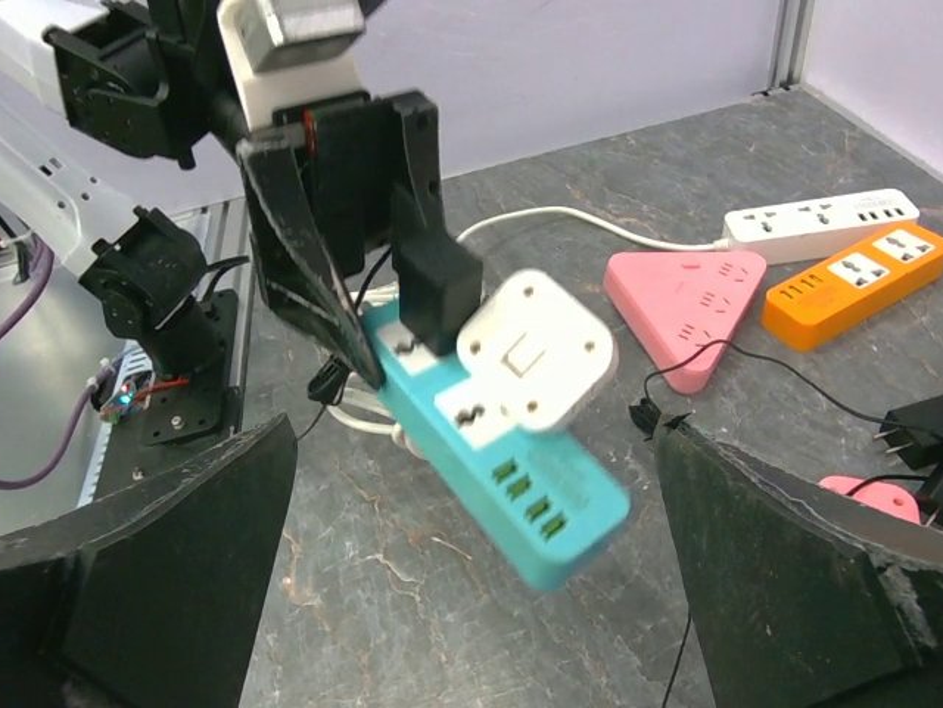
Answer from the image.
quick one: in the image, would the white plug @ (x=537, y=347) go down or up to get to the teal power strip?
[A] down [B] up
-> [A]
Determine if the white plug sits right or left of the black adapter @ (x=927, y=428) in the picture.
[A] right [B] left
-> [B]
To end up at the teal power strip, should the black adapter be nudged left or right?
[A] left [B] right
-> [A]
When the teal power strip is the comparison point, does the black adapter sit farther from the camera or closer to it?
[A] farther [B] closer
-> [A]
The black adapter stays put while the white plug is moved to it. Is that move closer to the camera or farther from the camera?
[A] farther [B] closer
-> [A]
